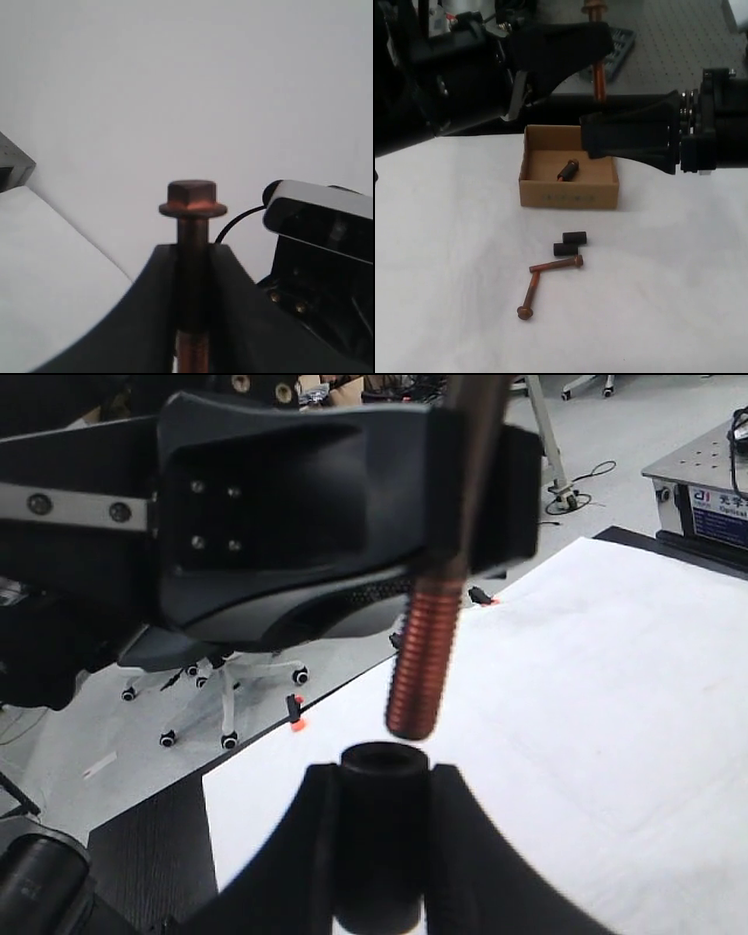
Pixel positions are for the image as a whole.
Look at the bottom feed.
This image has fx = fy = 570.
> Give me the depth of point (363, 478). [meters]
0.095 meters
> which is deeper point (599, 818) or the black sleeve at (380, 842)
point (599, 818)
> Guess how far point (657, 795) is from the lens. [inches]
16.8 inches
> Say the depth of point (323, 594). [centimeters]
11.0 centimeters
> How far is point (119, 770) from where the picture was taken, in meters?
2.442 meters
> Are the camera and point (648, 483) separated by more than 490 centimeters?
no
